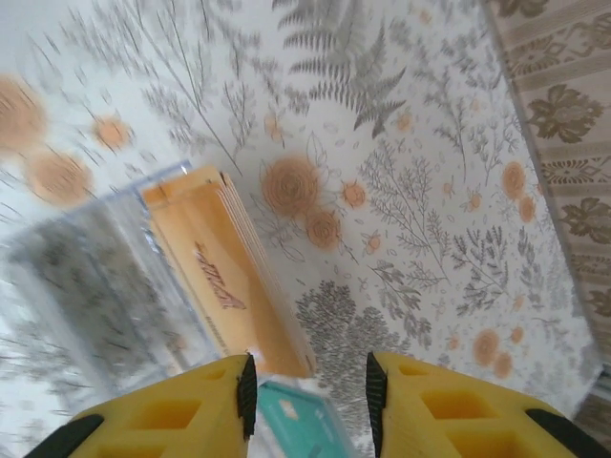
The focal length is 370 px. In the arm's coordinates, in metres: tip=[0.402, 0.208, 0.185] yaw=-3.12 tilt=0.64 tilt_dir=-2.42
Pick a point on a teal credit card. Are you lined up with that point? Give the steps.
Teal credit card: at (305, 420)
Going straight down, the gripper lands at: (224, 309)
Offset right in the image ~ 0.034 m
Offset up in the image ~ -0.055 m
Image right, in the arm's axes = (cos(yaw), sin(yaw)) = (cos(-3.12), sin(-3.12)) = (-1.000, -0.022)
Image up, in the arm's axes = (-sin(yaw), cos(yaw)) = (0.022, -1.000)
Move = offset right * image right + offset up * image up = 0.034 * (-1.000, -0.022) + (-0.055) * (0.022, -1.000) = (-0.035, 0.054) m
New position = tip + move = (0.402, 0.208) + (-0.035, 0.054) = (0.367, 0.262) m
Length of the move = sqrt((-0.035)**2 + 0.054**2) = 0.064 m
Lined up (within 0.02 m)? 0.064 >= 0.02, so no
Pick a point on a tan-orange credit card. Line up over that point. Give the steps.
Tan-orange credit card: at (224, 272)
Going straight down, the gripper lands at: (224, 309)
Offset right in the image ~ -0.003 m
Offset up in the image ~ 0.017 m
Image right, in the arm's axes = (cos(yaw), sin(yaw)) = (cos(-3.12), sin(-3.12)) = (-1.000, -0.022)
Image up, in the arm's axes = (-sin(yaw), cos(yaw)) = (0.022, -1.000)
Move = offset right * image right + offset up * image up = -0.003 * (-1.000, -0.022) + 0.017 * (0.022, -1.000) = (0.003, -0.017) m
New position = tip + move = (0.402, 0.208) + (0.003, -0.017) = (0.405, 0.191) m
Length of the move = sqrt(0.003**2 + (-0.017)**2) = 0.017 m
Already lined up (within 0.02 m)? 0.017 < 0.02, so yes
